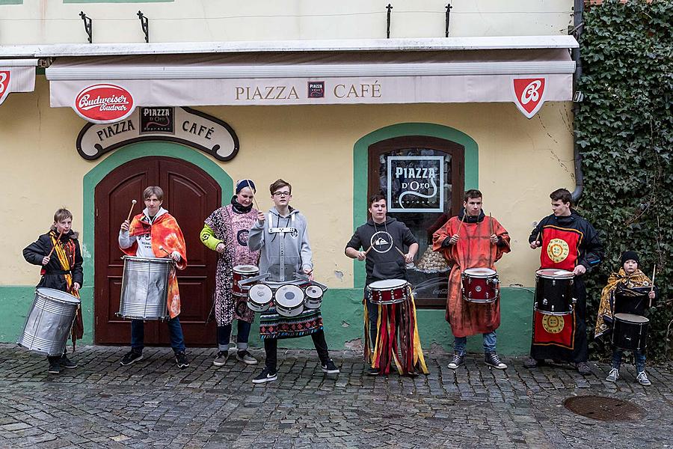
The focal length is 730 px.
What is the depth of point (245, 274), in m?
6.90
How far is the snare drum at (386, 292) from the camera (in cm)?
659.0
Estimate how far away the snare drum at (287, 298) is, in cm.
634.0
